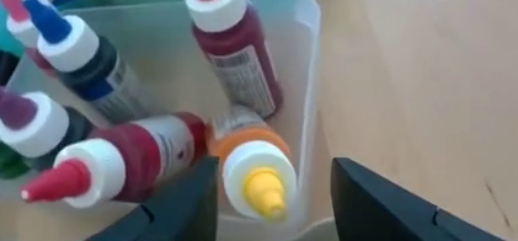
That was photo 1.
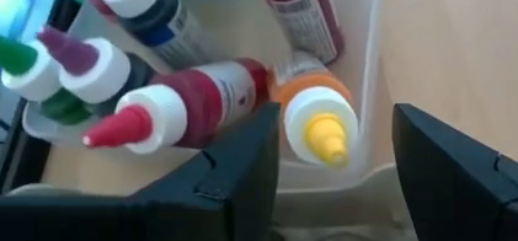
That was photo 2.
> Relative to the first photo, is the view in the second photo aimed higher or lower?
Lower
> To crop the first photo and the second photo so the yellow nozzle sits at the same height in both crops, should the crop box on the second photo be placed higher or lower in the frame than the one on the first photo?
Higher
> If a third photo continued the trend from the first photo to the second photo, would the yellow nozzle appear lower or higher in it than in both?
Higher
